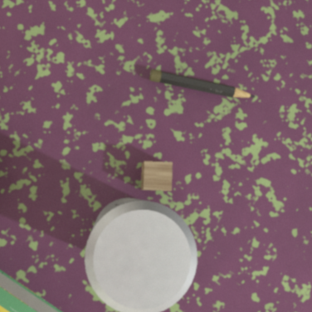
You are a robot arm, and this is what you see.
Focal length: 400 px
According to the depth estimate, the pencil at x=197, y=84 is 323 millimetres from the camera.
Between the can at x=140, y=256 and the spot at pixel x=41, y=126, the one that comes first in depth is the can at x=140, y=256.
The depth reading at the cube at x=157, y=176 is 299 millimetres.
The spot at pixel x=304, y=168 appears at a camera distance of 336 millimetres.
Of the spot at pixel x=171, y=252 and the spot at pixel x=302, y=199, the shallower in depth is the spot at pixel x=171, y=252.
